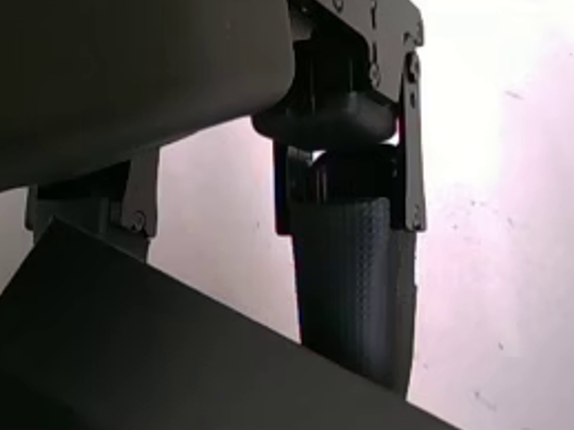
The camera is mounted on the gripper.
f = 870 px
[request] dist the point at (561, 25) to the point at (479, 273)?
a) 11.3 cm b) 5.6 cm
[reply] a
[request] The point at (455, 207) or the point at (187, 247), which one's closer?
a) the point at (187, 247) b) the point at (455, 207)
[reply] a
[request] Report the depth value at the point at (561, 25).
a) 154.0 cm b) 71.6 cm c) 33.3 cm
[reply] c
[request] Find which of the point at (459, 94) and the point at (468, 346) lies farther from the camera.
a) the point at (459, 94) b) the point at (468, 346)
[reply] a
